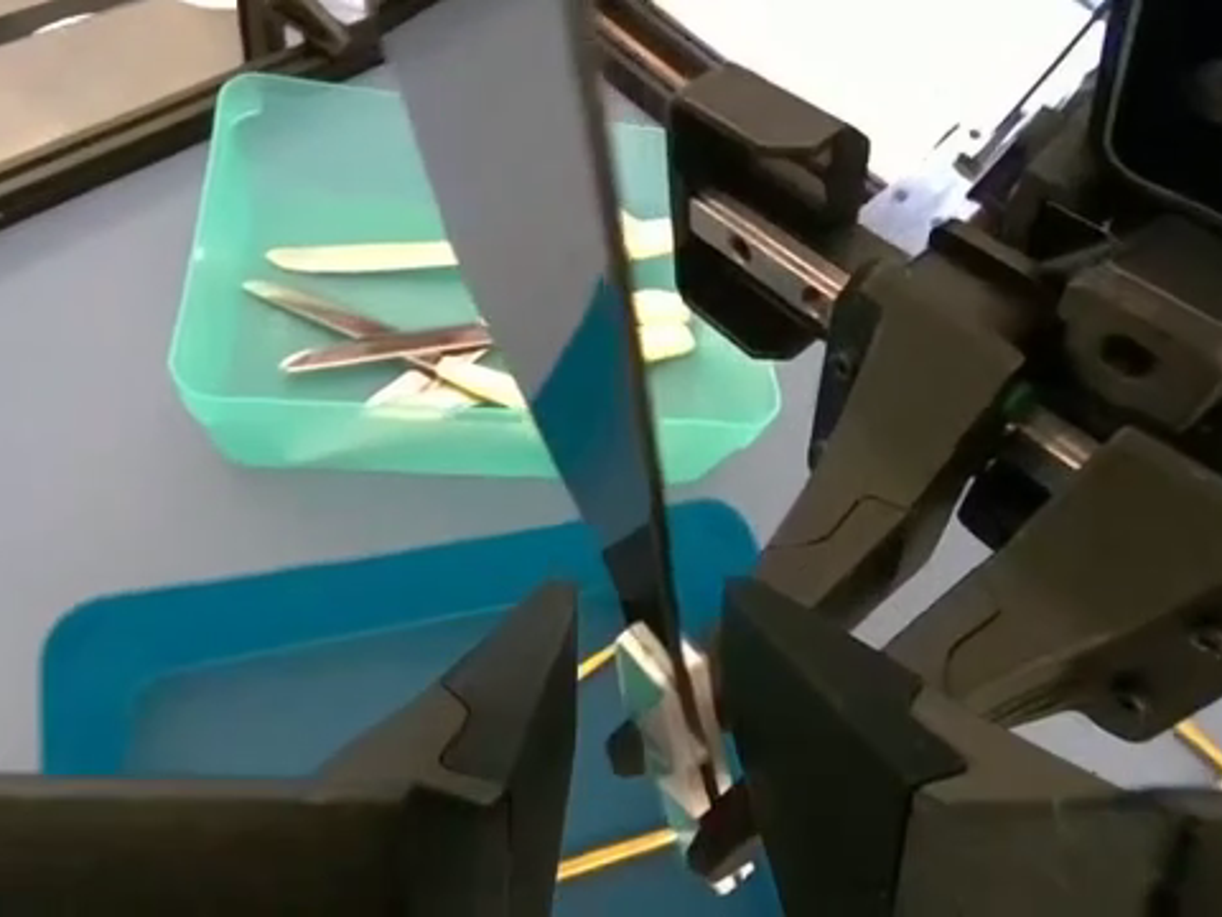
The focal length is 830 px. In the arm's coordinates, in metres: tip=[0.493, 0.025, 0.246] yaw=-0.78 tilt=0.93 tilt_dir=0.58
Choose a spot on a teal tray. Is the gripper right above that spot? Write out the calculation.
Teal tray: at (316, 179)
Where the gripper would land: (430, 844)
Gap right in the image ~ -0.090 m
Gap up in the image ~ 0.312 m
Image right, in the arm's axes = (cos(yaw), sin(yaw)) = (cos(-0.78), sin(-0.78)) = (0.711, -0.703)
Image up, in the arm's axes = (-sin(yaw), cos(yaw)) = (0.703, 0.711)
Move = gap right * image right + gap up * image up = -0.090 * (0.711, -0.703) + 0.312 * (0.703, 0.711) = (0.155, 0.285) m
Target = tip + move = (0.493, 0.025) + (0.155, 0.285) = (0.648, 0.310) m
Length of the move = sqrt(0.155**2 + 0.285**2) = 0.324 m
Lined up (within 0.02 m)? 0.324 >= 0.02, so no
